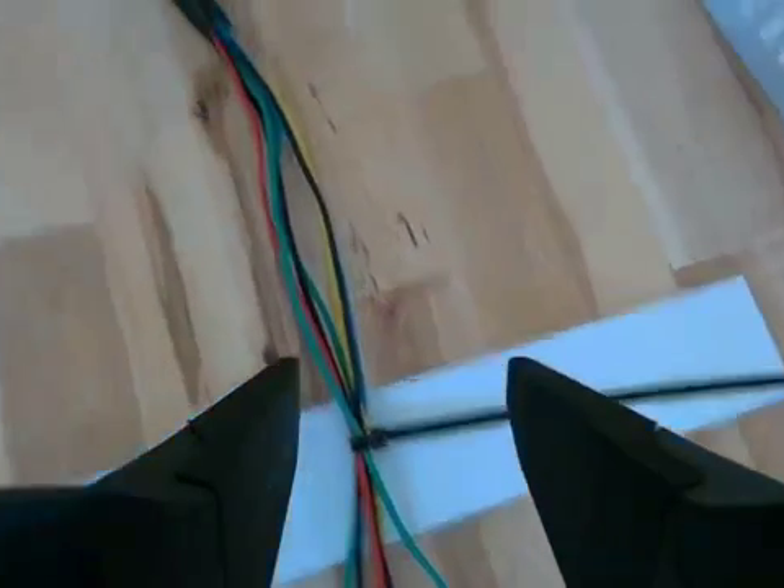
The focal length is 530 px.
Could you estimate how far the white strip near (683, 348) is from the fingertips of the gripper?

14.9 cm.

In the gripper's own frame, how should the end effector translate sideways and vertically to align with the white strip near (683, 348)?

Right: 11.3 cm, then down: 3.8 cm.

